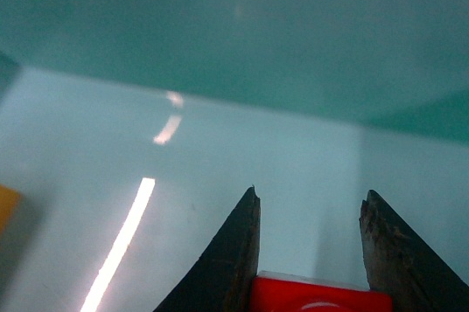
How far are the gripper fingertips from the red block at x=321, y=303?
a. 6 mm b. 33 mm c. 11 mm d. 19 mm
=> b
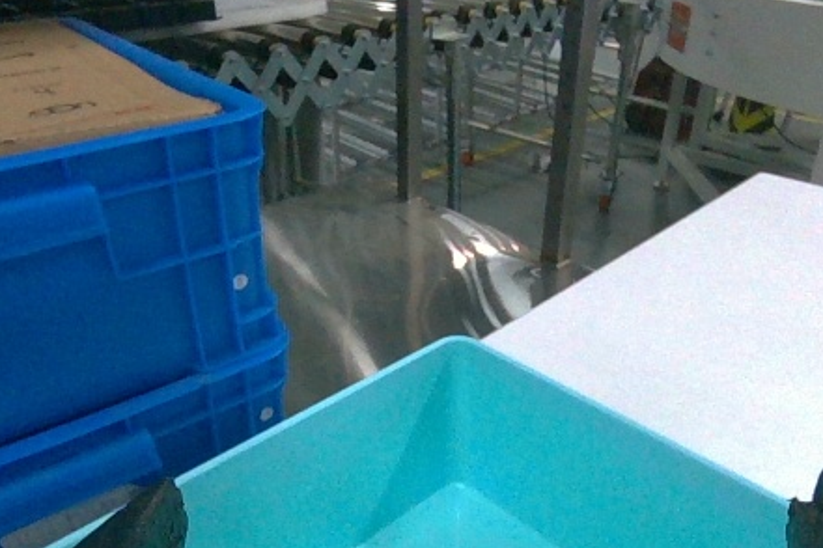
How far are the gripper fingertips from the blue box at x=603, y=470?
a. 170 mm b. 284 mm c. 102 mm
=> b
